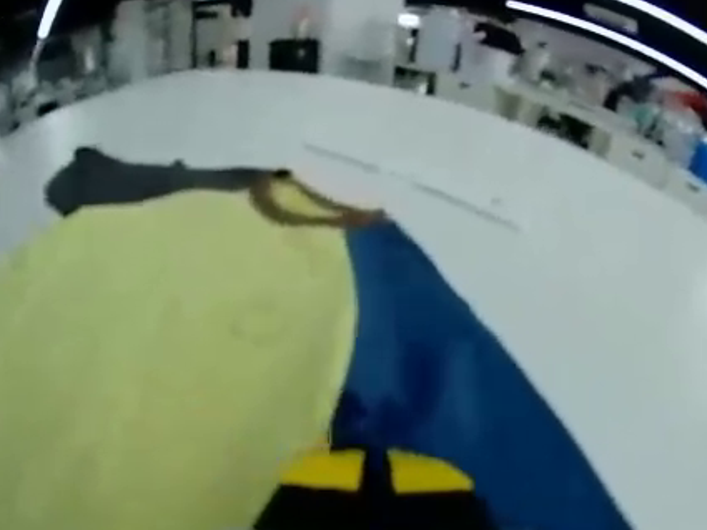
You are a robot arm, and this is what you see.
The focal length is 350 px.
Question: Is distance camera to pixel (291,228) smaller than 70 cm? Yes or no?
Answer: Yes.

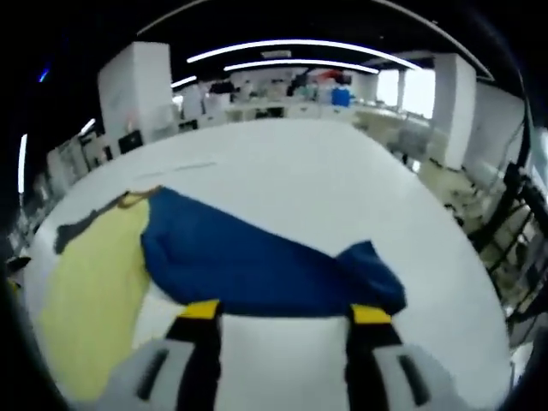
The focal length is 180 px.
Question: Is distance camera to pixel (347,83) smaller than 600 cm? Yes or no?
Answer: Yes.

